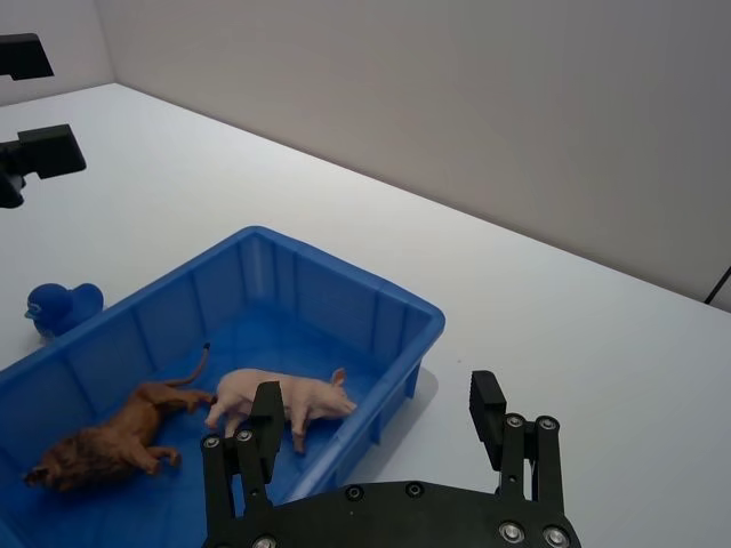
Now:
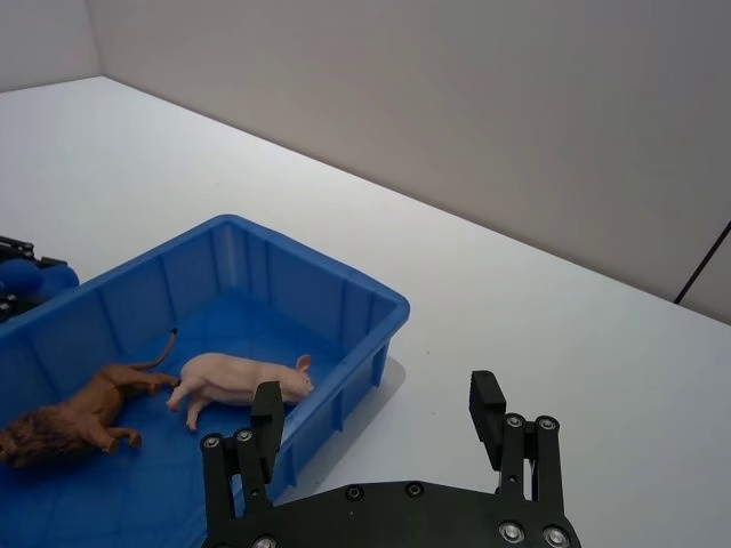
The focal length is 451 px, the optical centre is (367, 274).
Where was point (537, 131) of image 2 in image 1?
[561, 132]
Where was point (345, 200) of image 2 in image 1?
[365, 205]
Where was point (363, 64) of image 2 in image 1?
[381, 67]
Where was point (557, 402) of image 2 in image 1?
[593, 410]
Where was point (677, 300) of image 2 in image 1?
[708, 300]
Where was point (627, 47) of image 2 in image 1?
[656, 44]
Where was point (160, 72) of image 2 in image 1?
[174, 79]
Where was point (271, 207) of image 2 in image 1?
[292, 214]
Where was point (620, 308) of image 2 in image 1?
[650, 310]
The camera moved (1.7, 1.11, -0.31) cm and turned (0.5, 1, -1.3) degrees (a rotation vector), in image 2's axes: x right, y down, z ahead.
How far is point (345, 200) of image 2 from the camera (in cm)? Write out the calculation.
Same point in image 1: (365, 205)
Lens distortion: small
With the camera's turn undone = (365, 205) rotated by (-0.5, -1, 1.3) degrees = (359, 209)
Shift in x = 359 - 345 = 14 px
Pixels from centre = 359 - 367 = -8 px
Depth = (focal length · move right - pixels from centre · move ahead) / shift = (451 · 1.7 - (-8) · (-0.31)) / 14 = (766.7 - 2.48) / 14 = 764.22 / 14 = 54.6 cm
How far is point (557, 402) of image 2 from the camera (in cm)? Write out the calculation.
Same point in image 1: (593, 410)
Lens distortion: small
With the camera's turn undone = (593, 410) rotated by (-0.5, -1, 1.3) degrees = (581, 418)
Shift in x = 581 - 557 = 24 px
Pixels from centre = 581 - 367 = 214 px
Depth = (focal length · move right - pixels from centre · move ahead) / shift = (451 · 1.7 - 214 · (-0.31)) / 24 = (766.7 - (-66.34)) / 24 = 833.04 / 24 = 34.7 cm
